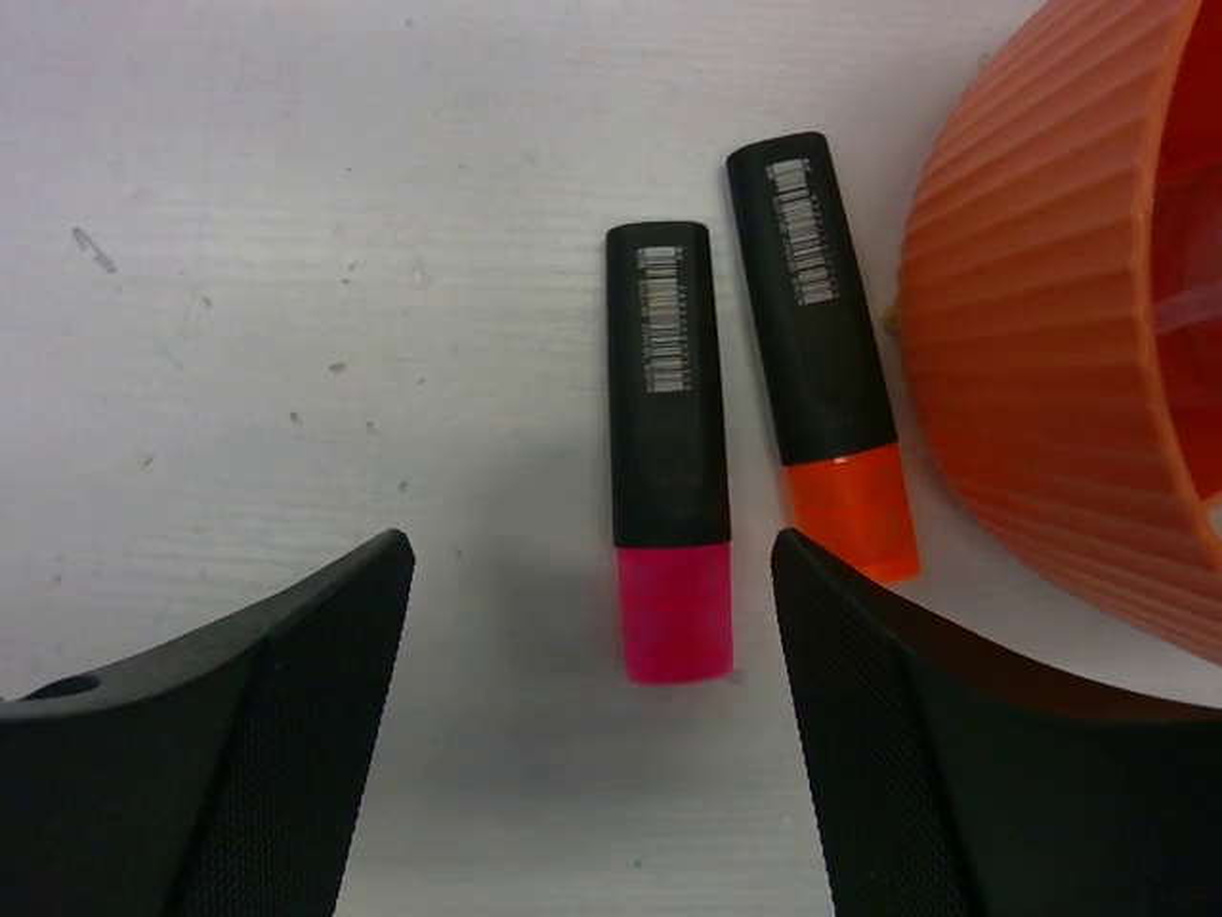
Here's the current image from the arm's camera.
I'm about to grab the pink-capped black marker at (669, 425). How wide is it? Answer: 2.5 cm.
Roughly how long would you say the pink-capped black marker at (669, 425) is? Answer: 10.3 cm.
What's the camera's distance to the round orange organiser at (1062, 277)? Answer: 10.0 cm.
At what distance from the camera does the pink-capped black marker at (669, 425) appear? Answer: 16.6 cm.
